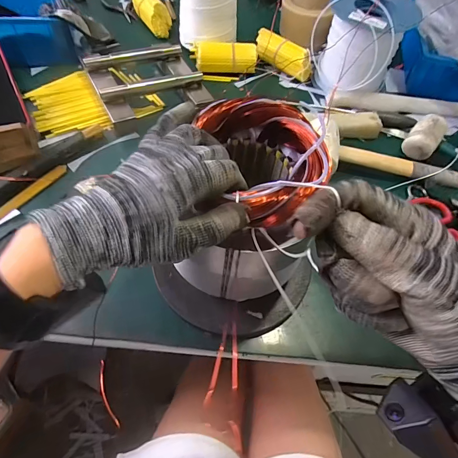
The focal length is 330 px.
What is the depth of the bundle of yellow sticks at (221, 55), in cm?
64.3
